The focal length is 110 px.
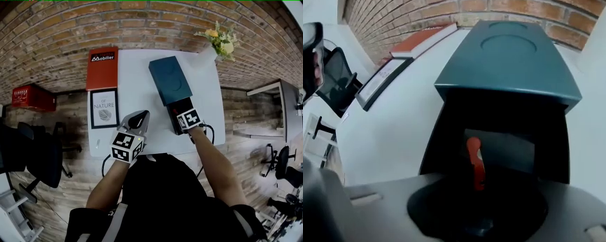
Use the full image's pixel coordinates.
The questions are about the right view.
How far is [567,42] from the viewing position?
0.150 metres

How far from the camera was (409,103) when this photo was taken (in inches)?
8.48

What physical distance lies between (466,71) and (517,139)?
0.111 metres

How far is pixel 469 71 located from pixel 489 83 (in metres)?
0.030

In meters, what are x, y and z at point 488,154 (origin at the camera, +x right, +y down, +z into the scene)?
(0.044, 0.046, 0.133)

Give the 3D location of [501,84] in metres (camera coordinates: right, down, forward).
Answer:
(0.041, -0.033, 0.084)

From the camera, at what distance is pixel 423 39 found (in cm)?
30.6

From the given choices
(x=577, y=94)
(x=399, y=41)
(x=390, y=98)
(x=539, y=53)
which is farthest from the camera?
(x=399, y=41)

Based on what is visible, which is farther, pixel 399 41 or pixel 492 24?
pixel 399 41

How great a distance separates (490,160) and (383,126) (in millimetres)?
214

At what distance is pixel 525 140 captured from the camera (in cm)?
12.3

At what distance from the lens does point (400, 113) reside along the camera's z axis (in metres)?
0.211

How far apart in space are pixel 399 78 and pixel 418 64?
0.066 metres

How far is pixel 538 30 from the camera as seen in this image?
0.115 m

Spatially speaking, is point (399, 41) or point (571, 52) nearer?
point (571, 52)

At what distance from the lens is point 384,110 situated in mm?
234

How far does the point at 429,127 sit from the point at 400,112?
8.5 centimetres

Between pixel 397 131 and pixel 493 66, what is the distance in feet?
0.615

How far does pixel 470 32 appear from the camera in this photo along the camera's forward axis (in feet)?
0.518

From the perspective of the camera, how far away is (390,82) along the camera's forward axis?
28.6cm

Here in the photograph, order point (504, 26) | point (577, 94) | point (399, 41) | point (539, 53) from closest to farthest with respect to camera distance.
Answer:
point (577, 94), point (539, 53), point (504, 26), point (399, 41)

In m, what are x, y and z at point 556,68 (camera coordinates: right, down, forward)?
(0.107, -0.057, 0.071)

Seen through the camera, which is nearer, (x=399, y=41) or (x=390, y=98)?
(x=390, y=98)
